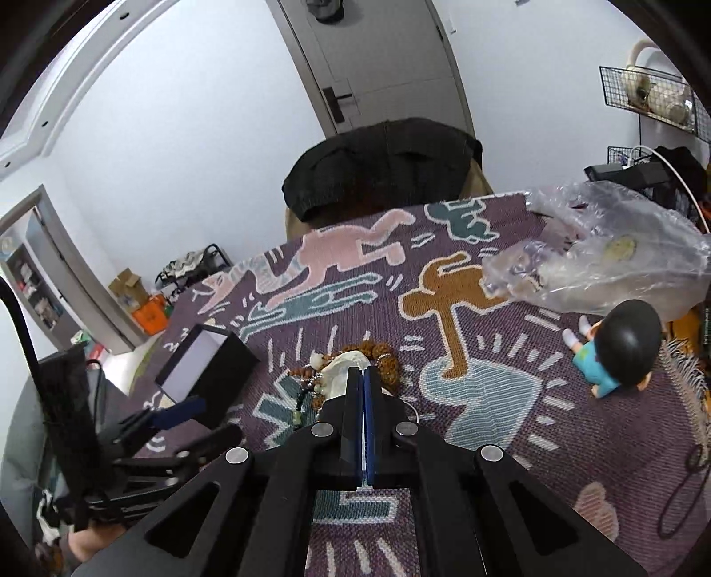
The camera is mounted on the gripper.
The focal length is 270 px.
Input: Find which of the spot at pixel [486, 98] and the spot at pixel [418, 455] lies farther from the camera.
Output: the spot at pixel [486, 98]
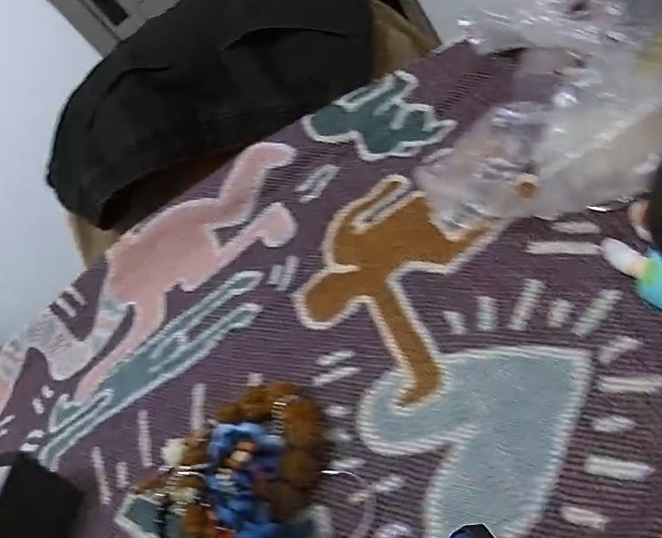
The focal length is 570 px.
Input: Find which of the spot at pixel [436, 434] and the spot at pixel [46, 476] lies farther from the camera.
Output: the spot at pixel [46, 476]
